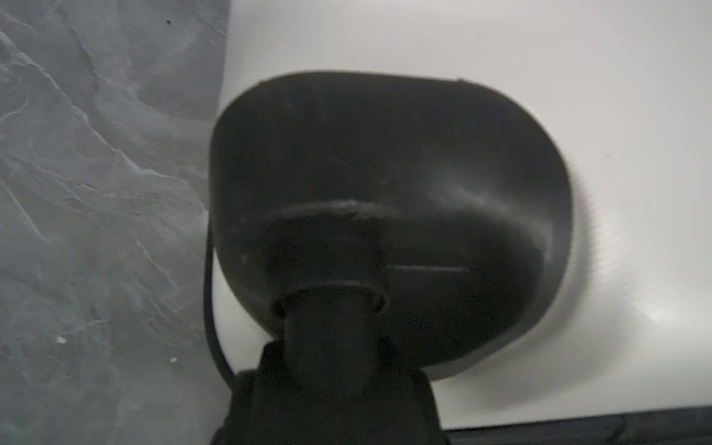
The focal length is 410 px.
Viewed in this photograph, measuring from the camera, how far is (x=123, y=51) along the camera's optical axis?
356 mm

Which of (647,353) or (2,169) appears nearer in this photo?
(647,353)

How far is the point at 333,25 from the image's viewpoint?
11.1 centimetres

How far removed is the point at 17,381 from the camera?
23.9 centimetres

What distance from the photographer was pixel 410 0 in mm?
120

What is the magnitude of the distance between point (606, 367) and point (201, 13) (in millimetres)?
420

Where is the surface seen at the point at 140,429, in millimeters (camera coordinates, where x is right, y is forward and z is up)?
(-129, 241, -115)

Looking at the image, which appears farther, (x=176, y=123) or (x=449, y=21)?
(x=176, y=123)

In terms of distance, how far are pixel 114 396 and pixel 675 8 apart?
12.73 inches

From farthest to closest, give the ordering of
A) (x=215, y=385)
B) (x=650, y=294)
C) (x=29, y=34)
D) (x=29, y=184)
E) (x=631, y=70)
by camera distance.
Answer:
(x=29, y=34), (x=29, y=184), (x=215, y=385), (x=631, y=70), (x=650, y=294)

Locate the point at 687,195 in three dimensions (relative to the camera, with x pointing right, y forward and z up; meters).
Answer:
(0.087, 0.113, 0.007)

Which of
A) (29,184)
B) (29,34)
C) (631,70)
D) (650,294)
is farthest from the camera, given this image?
(29,34)

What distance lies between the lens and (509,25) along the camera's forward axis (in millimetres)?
125

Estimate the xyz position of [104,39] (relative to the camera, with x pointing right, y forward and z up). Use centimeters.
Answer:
(-22.4, 35.8, 15.3)

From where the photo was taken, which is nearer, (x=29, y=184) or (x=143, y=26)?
(x=29, y=184)

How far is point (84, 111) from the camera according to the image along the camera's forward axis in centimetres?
32.3

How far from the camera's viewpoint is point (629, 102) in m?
0.12

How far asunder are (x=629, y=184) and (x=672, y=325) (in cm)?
3.3

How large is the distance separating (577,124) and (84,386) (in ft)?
0.94

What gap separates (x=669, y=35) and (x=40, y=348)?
34.4cm

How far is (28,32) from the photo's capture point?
1.135 ft

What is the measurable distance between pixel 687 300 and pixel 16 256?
0.35m

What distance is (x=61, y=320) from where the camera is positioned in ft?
0.84
